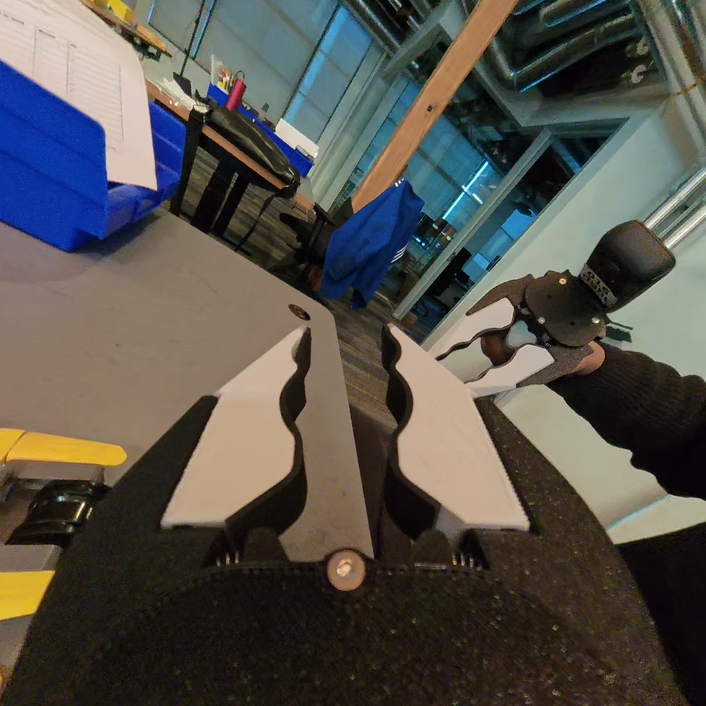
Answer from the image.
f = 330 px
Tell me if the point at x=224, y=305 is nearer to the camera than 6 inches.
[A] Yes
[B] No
B
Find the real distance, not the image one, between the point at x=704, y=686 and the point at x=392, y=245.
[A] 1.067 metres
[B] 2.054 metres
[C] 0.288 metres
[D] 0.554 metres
B
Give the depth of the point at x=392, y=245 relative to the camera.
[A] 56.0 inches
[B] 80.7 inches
B
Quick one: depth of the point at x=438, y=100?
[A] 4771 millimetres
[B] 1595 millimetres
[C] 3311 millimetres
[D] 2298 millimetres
D
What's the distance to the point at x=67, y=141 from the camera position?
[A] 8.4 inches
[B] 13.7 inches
A
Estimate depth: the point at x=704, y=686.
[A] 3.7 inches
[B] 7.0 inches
B
